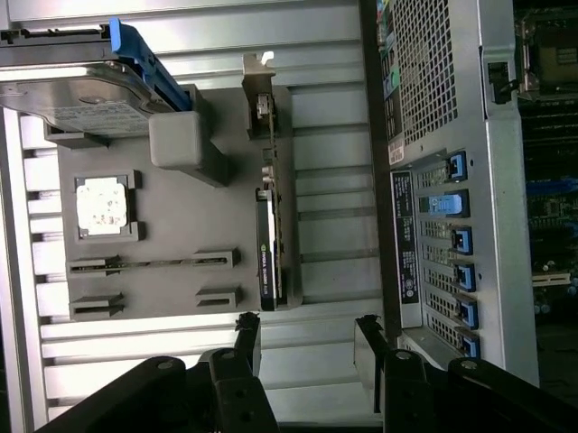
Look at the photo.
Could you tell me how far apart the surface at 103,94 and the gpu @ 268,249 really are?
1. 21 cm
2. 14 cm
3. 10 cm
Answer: 2
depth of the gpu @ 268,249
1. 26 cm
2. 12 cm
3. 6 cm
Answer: 1
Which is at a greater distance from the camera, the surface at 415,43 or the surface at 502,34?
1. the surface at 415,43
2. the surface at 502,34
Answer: 1
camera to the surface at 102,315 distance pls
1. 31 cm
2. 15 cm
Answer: 1
